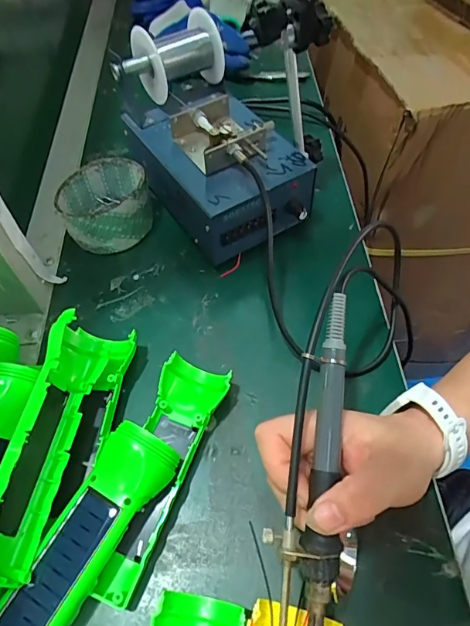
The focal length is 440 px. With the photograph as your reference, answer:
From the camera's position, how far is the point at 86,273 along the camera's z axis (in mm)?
428

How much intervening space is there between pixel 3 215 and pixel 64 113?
1.005 feet

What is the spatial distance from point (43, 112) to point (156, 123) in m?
0.46

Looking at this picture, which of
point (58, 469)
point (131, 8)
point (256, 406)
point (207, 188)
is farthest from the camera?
point (131, 8)

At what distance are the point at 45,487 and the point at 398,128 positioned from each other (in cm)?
50.6

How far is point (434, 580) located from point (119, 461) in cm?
21.1

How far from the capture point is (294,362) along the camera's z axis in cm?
37.1

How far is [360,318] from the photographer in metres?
0.38

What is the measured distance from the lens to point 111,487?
0.28 meters

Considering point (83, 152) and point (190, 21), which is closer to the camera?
point (190, 21)

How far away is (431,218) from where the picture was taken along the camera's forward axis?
24.49 inches

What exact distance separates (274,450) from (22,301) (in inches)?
10.33

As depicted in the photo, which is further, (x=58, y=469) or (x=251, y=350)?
(x=251, y=350)

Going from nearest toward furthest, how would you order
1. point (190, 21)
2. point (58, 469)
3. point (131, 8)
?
1. point (58, 469)
2. point (190, 21)
3. point (131, 8)

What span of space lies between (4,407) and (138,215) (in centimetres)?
21.9

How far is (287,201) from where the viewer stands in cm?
40.4

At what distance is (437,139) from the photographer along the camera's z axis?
529 mm

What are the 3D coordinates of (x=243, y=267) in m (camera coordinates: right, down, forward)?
(0.008, -0.044, 0.427)

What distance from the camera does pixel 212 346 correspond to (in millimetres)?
376

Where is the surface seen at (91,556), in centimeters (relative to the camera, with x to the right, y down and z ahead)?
(-8.6, 14.6, 26.7)

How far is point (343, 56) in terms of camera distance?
630 millimetres

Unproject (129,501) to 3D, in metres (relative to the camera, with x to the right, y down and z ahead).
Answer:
(-0.066, 0.119, 0.280)

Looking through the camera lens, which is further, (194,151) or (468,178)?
(468,178)
